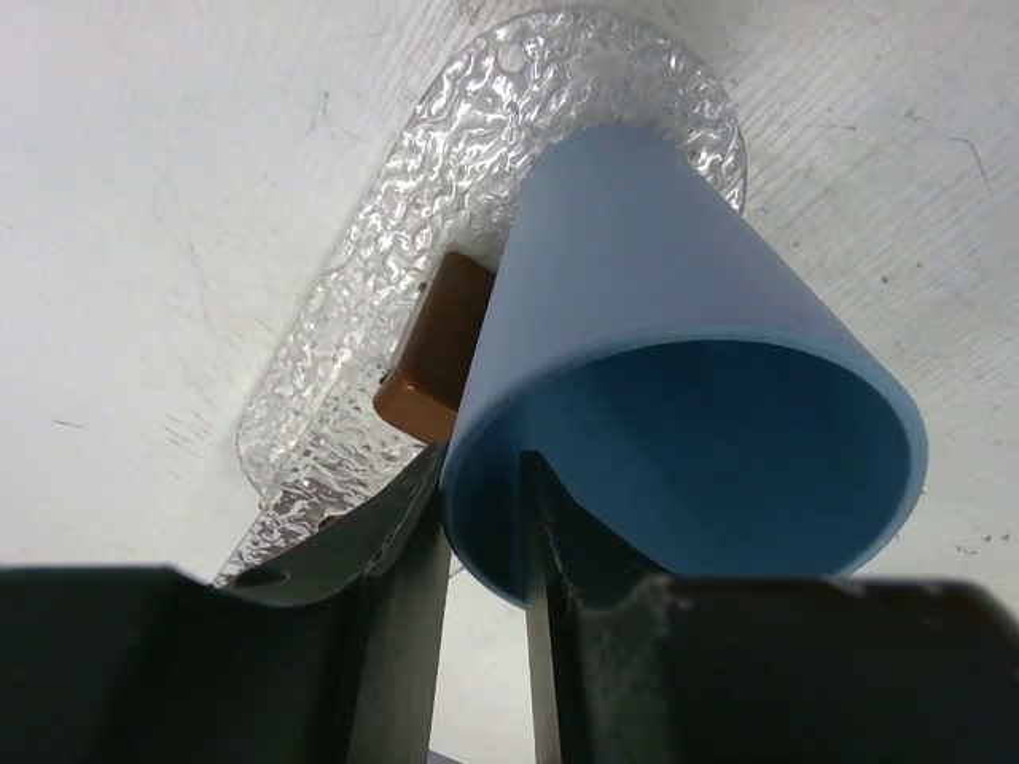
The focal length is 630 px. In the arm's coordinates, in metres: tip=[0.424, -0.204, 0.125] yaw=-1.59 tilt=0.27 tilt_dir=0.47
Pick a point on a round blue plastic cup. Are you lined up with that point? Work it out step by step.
Round blue plastic cup: at (685, 366)
Where the gripper would land: (485, 461)
Offset right in the image ≈ 0.051 m
Offset up in the image ≈ -0.002 m
Image right, in the arm's axes = (cos(yaw), sin(yaw)) = (cos(-1.59), sin(-1.59)) = (-0.019, -1.000)
Image up, in the arm's axes = (-sin(yaw), cos(yaw)) = (1.000, -0.019)
Move = offset right * image right + offset up * image up = 0.051 * (-0.019, -1.000) + (-0.002) * (1.000, -0.019) = (-0.003, -0.051) m
Goal = tip + move = (0.424, -0.204) + (-0.003, -0.051) = (0.421, -0.255) m
Length of the move = sqrt((-0.003)^2 + (-0.051)^2) = 0.051 m
Lined up (within 0.02 m)? 0.051 >= 0.02, so no
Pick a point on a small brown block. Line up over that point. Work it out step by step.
Small brown block: at (432, 358)
Where the gripper would land: (485, 461)
Offset right in the image ≈ -0.022 m
Offset up in the image ≈ 0.001 m
Image right, in the arm's axes = (cos(yaw), sin(yaw)) = (cos(-1.59), sin(-1.59)) = (-0.019, -1.000)
Image up, in the arm's axes = (-sin(yaw), cos(yaw)) = (1.000, -0.019)
Move = offset right * image right + offset up * image up = -0.022 * (-0.019, -1.000) + 0.001 * (1.000, -0.019) = (0.001, 0.022) m
Goal = tip + move = (0.424, -0.204) + (0.001, 0.022) = (0.425, -0.182) m
Length of the move = sqrt(0.001^2 + 0.022^2) = 0.022 m
Lined up already (within 0.02 m)? 0.022 >= 0.02, so no
